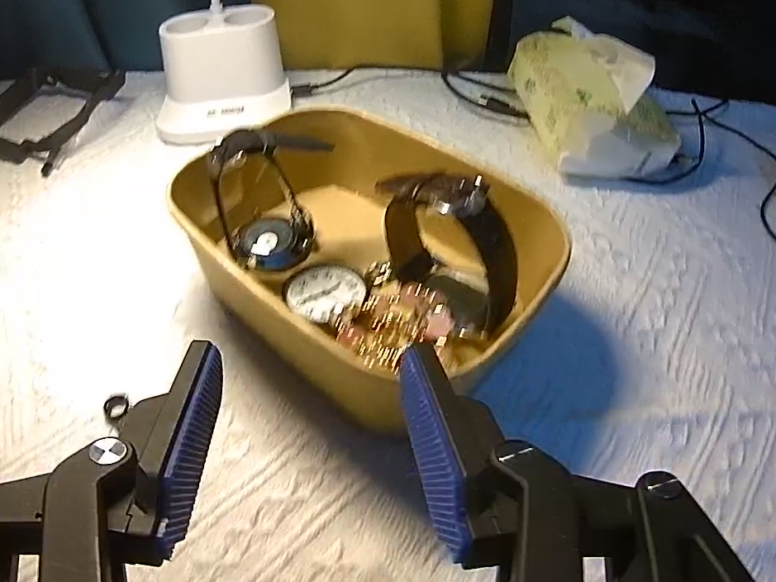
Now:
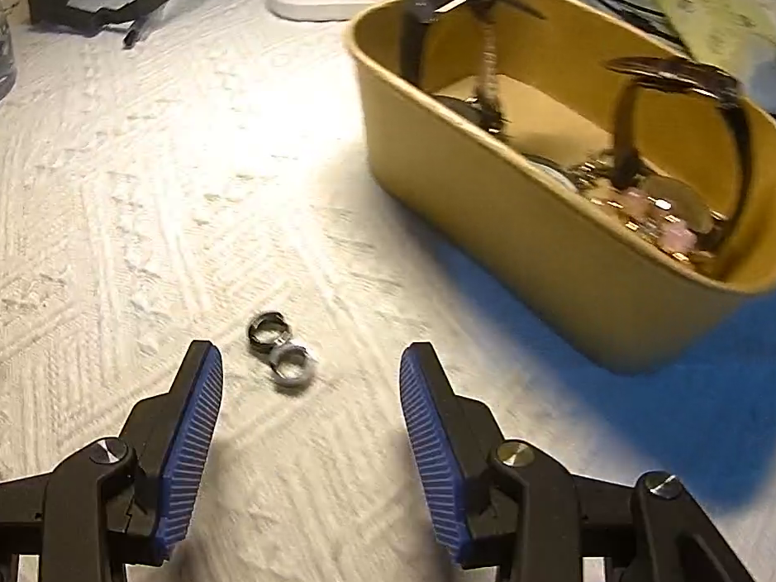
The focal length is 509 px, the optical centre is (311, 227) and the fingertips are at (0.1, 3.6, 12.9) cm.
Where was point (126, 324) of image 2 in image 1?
[29, 403]
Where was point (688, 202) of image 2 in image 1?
[471, 290]
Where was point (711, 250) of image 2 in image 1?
[481, 333]
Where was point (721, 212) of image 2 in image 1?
[487, 299]
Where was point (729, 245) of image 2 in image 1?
[499, 326]
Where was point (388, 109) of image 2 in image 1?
[195, 248]
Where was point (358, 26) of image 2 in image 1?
[174, 182]
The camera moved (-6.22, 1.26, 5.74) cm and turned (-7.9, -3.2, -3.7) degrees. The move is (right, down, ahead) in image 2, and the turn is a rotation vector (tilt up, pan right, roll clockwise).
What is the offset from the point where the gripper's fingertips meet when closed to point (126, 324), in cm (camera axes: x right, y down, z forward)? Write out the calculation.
Match in image 1: (29, 403)
Lens distortion: too large to triangulate
Estimated depth ≈ 15.7 cm
Right of the camera ≈ -6.1 cm
Down from the camera ≈ 3.2 cm
From the fingertips = (right, down, depth) − fingertips = (-6.1, 3.2, 15.7) − (0.1, 3.6, 12.9) = (-6.2, -0.4, 2.8) cm
If I closed now, would that point be between the fingertips? no
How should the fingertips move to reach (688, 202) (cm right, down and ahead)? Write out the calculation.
Match in image 1: (471, 290)
Lens distortion: too large to triangulate
Estimated depth ≈ 15.7 cm
Right of the camera ≈ 14.6 cm
Down from the camera ≈ -1.0 cm
From the fingertips = (right, down, depth) − fingertips = (14.6, -1.0, 15.7) − (0.1, 3.6, 12.9) = (14.5, -4.6, 2.8) cm
If I closed now, would that point be between the fingertips? no
